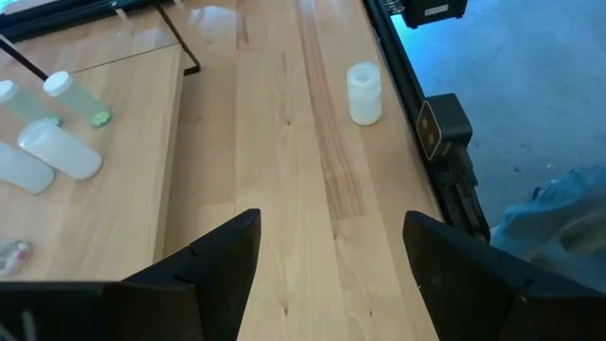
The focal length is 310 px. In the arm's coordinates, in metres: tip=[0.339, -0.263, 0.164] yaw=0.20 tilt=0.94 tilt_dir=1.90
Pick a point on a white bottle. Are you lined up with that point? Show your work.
White bottle: at (365, 100)
Going straight down, the gripper lands at: (353, 309)
Gap right in the picture ≈ 0.028 m
Gap up in the picture ≈ 0.179 m
Picture right, in the arm's axes = (cos(yaw), sin(yaw)) = (cos(0.20), sin(0.20)) = (0.980, 0.199)
Picture up, in the arm's axes = (-sin(yaw), cos(yaw)) = (-0.199, 0.980)
Move = gap right · picture right + gap up · picture up = 0.028 · (0.980, 0.199) + 0.179 · (-0.199, 0.980) = (-0.008, 0.181) m
New position = tip + move = (0.339, -0.263) + (-0.008, 0.181) = (0.331, -0.082) m
Length of the move = √((-0.008)² + 0.181²) = 0.181 m
Lined up (within 0.02 m)? 0.181 ≥ 0.02, so no
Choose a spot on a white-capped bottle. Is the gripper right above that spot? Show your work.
White-capped bottle: at (17, 99)
Going straight down, the gripper lands at: (353, 309)
Gap right in the picture ≈ -0.333 m
Gap up in the picture ≈ 0.196 m
Picture right, in the arm's axes = (cos(yaw), sin(yaw)) = (cos(0.20), sin(0.20)) = (0.980, 0.199)
Picture up, in the arm's axes = (-sin(yaw), cos(yaw)) = (-0.199, 0.980)
Move = gap right · picture right + gap up · picture up = -0.333 · (0.980, 0.199) + 0.196 · (-0.199, 0.980) = (-0.365, 0.126) m
New position = tip + move = (0.339, -0.263) + (-0.365, 0.126) = (-0.026, -0.137) m
Length of the move = √((-0.365)² + 0.126²) = 0.386 m
Lined up (within 0.02 m)? 0.386 ≥ 0.02, so no
